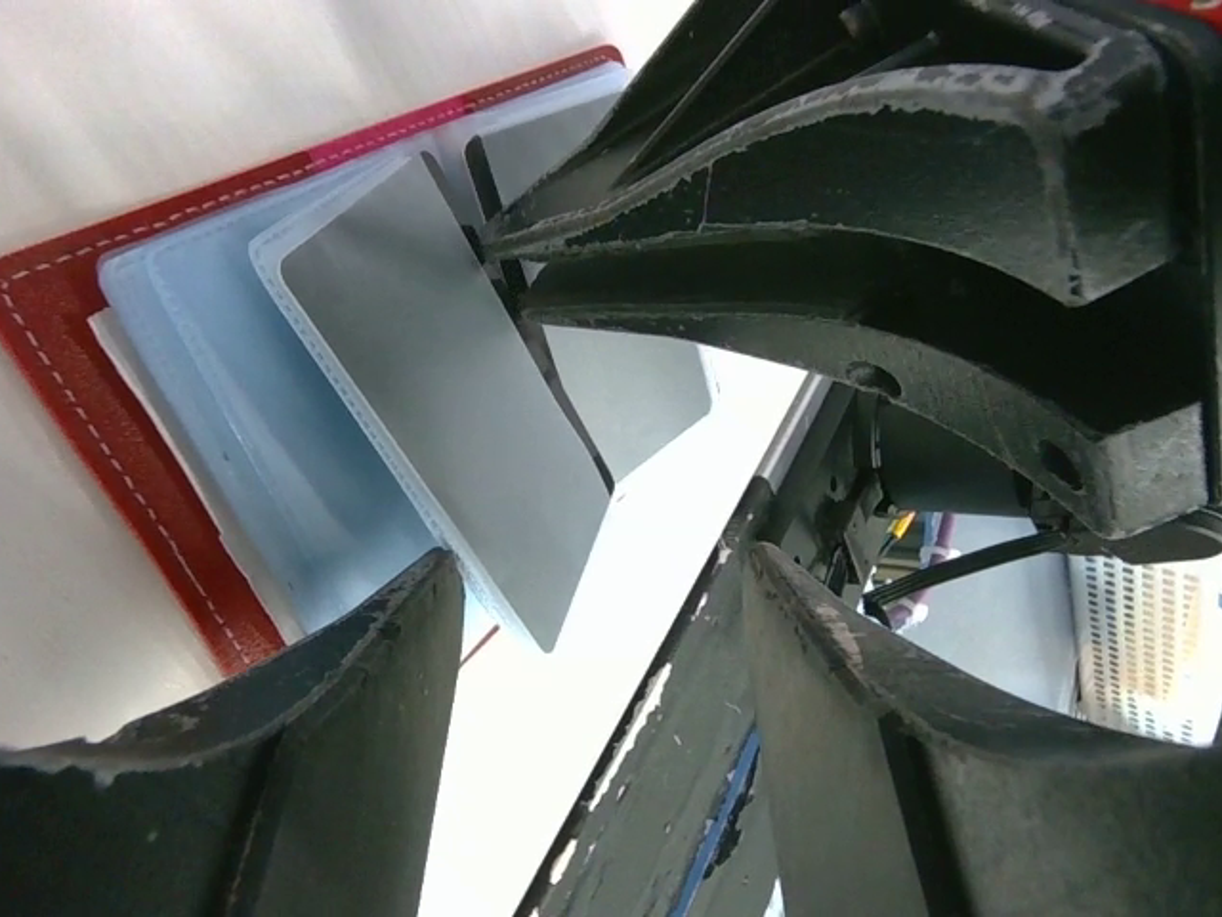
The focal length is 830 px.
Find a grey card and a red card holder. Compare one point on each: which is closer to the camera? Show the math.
Grey card: pixel (363, 262), depth ≈ 13.7 cm
Red card holder: pixel (39, 295), depth ≈ 11.5 cm
Comparison: 11.5 < 13.7
Closer: red card holder
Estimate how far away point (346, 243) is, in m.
0.134
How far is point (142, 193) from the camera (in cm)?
12.6
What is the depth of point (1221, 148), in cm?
7.0
